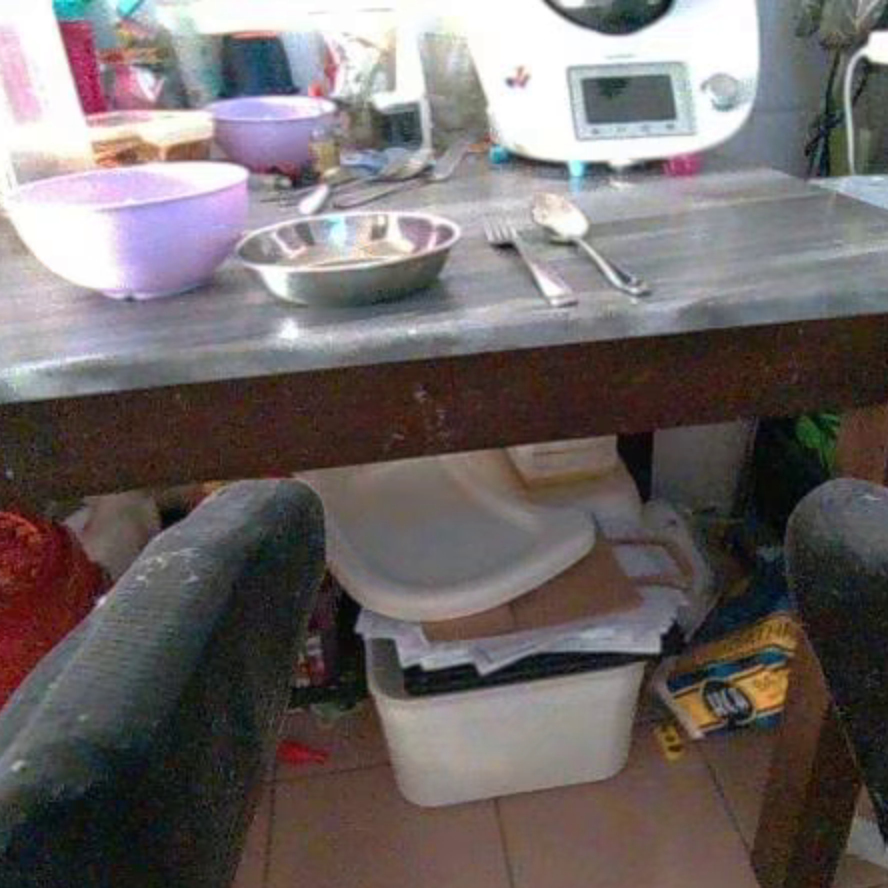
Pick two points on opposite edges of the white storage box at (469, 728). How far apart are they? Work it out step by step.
True span ≈ 30.9 cm
Edge pixels: (380, 721), (629, 742)
Span in pixels = √((629 - 380)² + (742 - 721)²) = 250 px
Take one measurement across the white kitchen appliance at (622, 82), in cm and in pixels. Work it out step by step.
True span ≈ 26.9 cm
Edge pixels: (483, 82), (757, 82)
Span in pixels = 757 - 483 = 274 px
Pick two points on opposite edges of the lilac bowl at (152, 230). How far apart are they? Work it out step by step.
True span ≈ 12.4 cm
Edge pixels: (27, 245), (247, 219)
Span in pixels = √((247 - 27)² + (245 - 219)²) = 222 px
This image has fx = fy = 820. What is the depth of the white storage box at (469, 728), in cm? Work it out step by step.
Depth = focal length · true span / span in pixels = 820 · 30.9 / 250 = 101.4 cm
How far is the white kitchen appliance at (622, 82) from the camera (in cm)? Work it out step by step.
Depth = focal length · true span / span in pixels = 820 · 26.9 / 274 = 80.5 cm
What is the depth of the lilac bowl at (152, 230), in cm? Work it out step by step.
Depth = focal length · true span / span in pixels = 820 · 12.4 / 222 = 45.8 cm
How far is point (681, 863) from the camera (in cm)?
92.7
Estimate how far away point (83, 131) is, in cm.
63.9
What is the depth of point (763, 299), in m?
0.46
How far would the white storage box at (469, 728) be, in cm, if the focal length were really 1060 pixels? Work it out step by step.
Depth = focal length · true span / span in pixels = 1060 · 30.9 / 250 = 131.0 cm
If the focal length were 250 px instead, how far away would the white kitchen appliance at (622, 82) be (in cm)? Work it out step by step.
Depth = focal length · true span / span in pixels = 250 · 26.9 / 274 = 24.5 cm
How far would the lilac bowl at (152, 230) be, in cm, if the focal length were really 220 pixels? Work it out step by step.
Depth = focal length · true span / span in pixels = 220 · 12.4 / 222 = 12.3 cm
